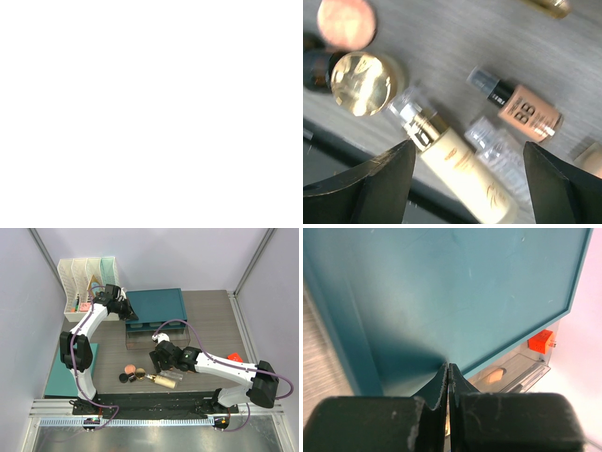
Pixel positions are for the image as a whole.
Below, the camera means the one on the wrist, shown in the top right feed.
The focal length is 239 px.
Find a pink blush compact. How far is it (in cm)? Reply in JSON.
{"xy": [345, 19], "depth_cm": 23.2}
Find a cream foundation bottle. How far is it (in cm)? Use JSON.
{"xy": [466, 182], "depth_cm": 23.3}
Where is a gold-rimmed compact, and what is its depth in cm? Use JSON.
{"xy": [361, 82], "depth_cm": 21.0}
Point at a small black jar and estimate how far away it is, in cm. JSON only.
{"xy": [310, 67], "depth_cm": 21.7}
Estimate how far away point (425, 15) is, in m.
0.236
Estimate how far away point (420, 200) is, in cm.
29.0
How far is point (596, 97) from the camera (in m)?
0.237
